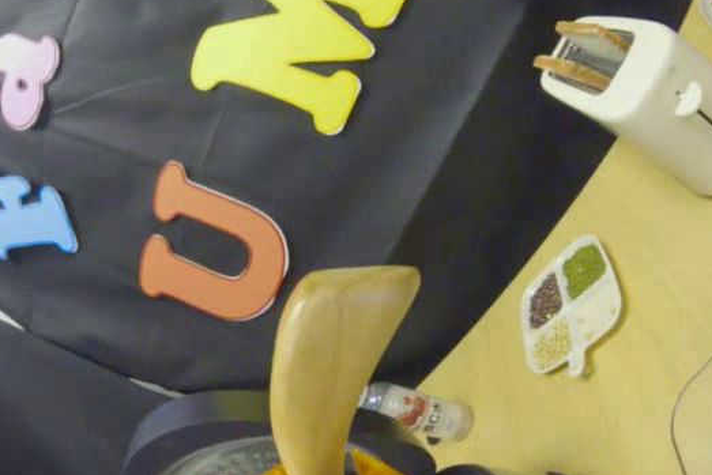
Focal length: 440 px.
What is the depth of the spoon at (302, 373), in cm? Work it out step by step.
Physical size ≈ 2.1 cm
Edge pixels: (270, 362), (362, 395)
Size in pixels = sqrt((362 - 270)^2 + (395 - 362)^2) = 98 px
Depth = focal length * physical size / size in pixels = 440 * 2.1 / 98 = 9.4 cm
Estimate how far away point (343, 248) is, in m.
0.715
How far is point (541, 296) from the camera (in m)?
0.571
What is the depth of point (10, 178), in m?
0.745
